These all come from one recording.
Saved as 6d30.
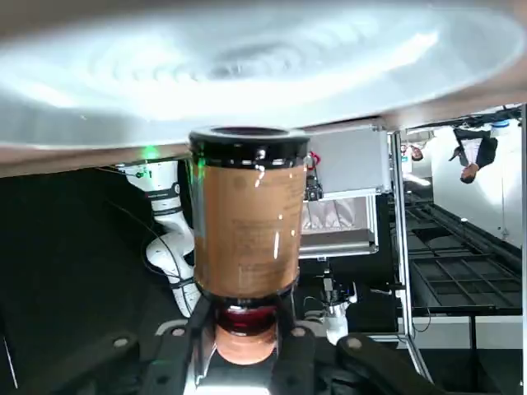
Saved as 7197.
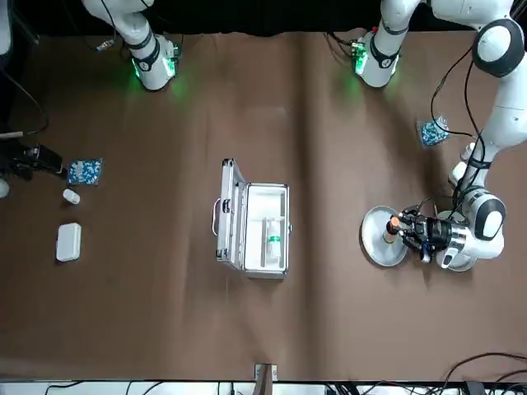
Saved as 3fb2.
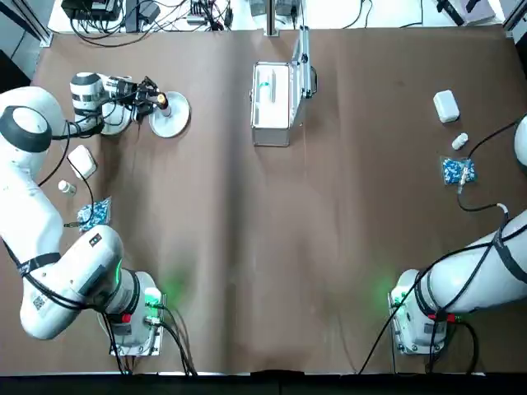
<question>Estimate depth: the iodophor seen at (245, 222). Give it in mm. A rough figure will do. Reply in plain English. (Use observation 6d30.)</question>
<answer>The estimated depth of the iodophor seen at (245, 222) from the camera is 110 mm.</answer>
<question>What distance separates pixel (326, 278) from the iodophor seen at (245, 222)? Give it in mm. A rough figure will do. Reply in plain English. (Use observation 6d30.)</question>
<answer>The real-world distance between pixel (326, 278) and the iodophor seen at (245, 222) is approximately 1116 mm.</answer>
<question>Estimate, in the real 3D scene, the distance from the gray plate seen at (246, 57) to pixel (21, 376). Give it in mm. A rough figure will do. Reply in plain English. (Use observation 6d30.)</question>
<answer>Measured point to point, the gray plate seen at (246, 57) and pixel (21, 376) are 1087 mm apart.</answer>
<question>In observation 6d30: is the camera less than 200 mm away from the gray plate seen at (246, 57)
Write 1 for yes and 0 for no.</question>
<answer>1</answer>
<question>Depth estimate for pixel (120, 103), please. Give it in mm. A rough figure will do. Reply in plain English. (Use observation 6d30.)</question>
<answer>The photo places pixel (120, 103) at a depth of 159 mm.</answer>
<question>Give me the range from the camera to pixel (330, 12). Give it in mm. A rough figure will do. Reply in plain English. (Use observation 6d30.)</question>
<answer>The photo places pixel (330, 12) at a depth of 85 mm.</answer>
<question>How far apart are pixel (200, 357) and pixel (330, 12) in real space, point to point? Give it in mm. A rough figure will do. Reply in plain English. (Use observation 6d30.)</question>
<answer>Pixel (330, 12) lies at a distance from pixel (200, 357) of about 120 mm.</answer>
